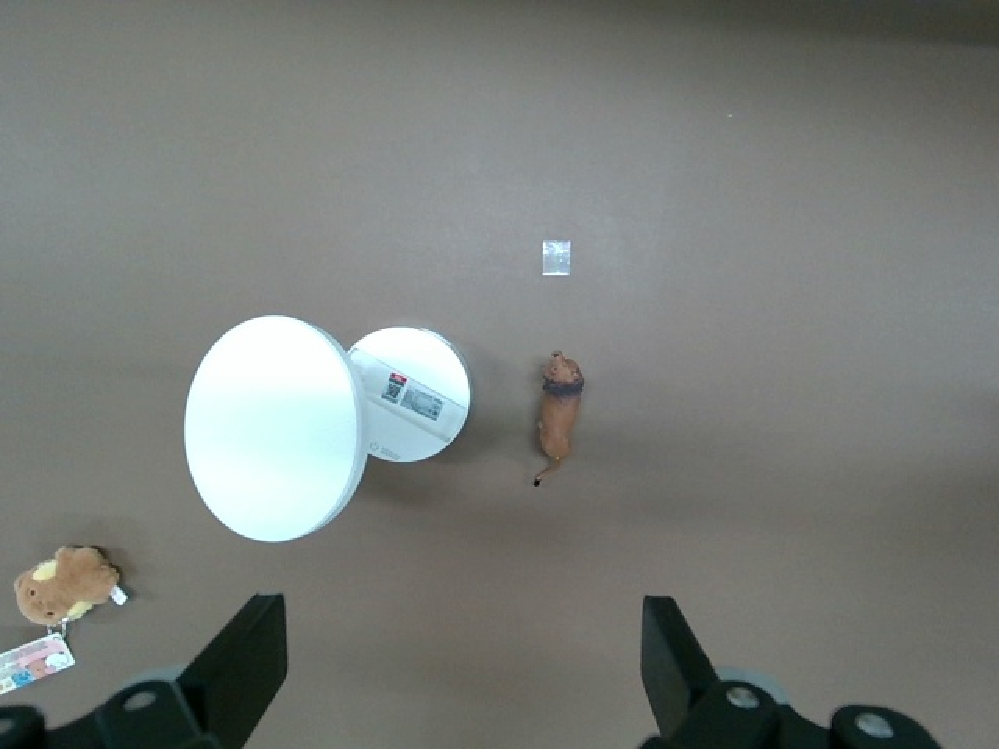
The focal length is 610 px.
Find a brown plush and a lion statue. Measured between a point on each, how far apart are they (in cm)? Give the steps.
Brown plush: at (60, 582), depth ≈ 54.4 cm
Lion statue: at (558, 417), depth ≈ 49.7 cm
Offset across the image ≈ 47.2 cm
Depth offset = 54.4 - 49.7 = 4.7 cm
Distance = √(offset across the image² + depth offset²) = √(47.2² + 4.7²) = 47.4 cm
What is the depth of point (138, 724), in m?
0.097
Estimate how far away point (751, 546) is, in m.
0.566
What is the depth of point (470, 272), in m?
0.539
